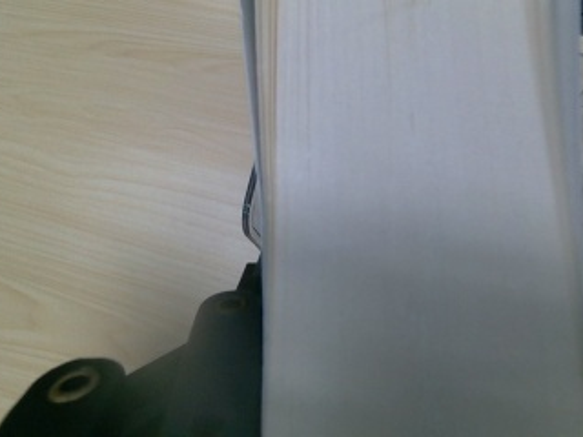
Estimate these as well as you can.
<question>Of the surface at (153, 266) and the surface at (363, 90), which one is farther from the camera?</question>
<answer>Measured from the camera, the farther of the surface at (363, 90) and the surface at (153, 266) is the surface at (153, 266).</answer>
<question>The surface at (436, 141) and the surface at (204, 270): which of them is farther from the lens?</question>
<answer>Of the surface at (436, 141) and the surface at (204, 270), the more distant from the viewpoint is the surface at (204, 270).</answer>
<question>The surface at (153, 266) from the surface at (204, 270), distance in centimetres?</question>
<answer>Going straight from the surface at (153, 266) to the surface at (204, 270) covers 4.1 cm.</answer>
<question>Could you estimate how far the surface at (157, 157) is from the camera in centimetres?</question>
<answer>Relative to the camera, the surface at (157, 157) sits at a depth of 34.9 cm.</answer>
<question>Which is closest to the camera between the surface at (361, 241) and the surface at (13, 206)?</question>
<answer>Between the surface at (361, 241) and the surface at (13, 206), the lens is nearest to the surface at (361, 241).</answer>
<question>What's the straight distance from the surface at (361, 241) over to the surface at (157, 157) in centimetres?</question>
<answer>The surface at (361, 241) and the surface at (157, 157) sit about 31.4 cm from each other.</answer>
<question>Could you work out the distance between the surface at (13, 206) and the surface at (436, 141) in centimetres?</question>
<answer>The distance from the surface at (13, 206) to the surface at (436, 141) is 38.5 cm.</answer>
